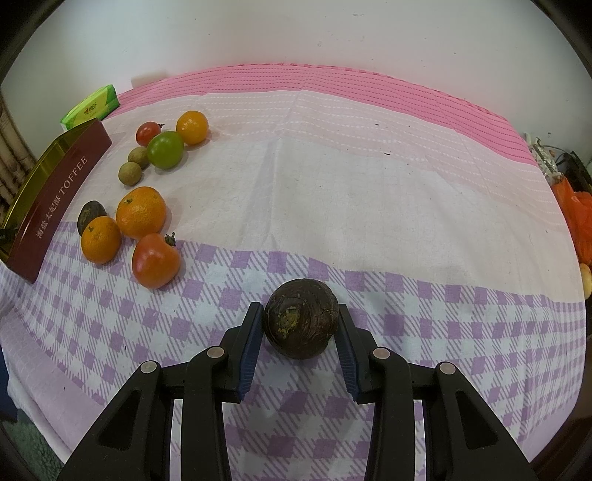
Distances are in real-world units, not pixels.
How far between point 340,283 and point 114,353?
0.163 m

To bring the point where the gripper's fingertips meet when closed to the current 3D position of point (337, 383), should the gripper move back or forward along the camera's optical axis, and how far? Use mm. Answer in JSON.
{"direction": "back", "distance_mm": 21}

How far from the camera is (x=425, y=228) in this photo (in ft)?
0.511

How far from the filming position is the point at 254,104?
0.240 meters

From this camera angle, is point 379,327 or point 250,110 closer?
point 379,327

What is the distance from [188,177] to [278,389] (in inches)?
7.05

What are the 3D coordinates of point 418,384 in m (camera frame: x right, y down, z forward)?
(0.044, 0.048, 0.063)

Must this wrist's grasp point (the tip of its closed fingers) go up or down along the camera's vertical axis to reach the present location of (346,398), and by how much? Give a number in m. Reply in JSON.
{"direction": "down", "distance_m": 0.044}

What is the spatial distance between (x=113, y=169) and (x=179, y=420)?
26.6cm

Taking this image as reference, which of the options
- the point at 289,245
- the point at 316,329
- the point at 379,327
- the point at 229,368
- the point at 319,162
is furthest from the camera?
the point at 319,162

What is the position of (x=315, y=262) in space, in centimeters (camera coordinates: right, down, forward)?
(1.2, 0.7, 14.1)

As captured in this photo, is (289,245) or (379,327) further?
(289,245)

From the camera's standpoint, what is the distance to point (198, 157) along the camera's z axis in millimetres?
191

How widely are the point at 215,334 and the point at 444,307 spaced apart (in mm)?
147

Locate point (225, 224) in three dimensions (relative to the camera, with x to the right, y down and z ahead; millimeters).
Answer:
(-50, -19, 155)

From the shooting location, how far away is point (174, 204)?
6.47 inches

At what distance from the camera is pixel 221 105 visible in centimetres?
24.3

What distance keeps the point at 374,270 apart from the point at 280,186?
0.093m

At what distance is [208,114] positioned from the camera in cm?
23.2

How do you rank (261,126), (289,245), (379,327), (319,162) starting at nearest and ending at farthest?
(379,327) < (289,245) < (319,162) < (261,126)

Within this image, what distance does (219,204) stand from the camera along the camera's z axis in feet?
0.534

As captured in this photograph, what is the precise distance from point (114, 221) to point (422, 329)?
0.771ft

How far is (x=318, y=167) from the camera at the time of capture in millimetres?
181

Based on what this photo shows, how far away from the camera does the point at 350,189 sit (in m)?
0.170

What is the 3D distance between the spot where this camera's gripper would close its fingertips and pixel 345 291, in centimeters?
3.1

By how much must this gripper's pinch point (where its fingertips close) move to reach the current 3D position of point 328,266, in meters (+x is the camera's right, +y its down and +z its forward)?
(0.018, -0.026, 0.011)

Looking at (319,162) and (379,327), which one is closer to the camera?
(379,327)
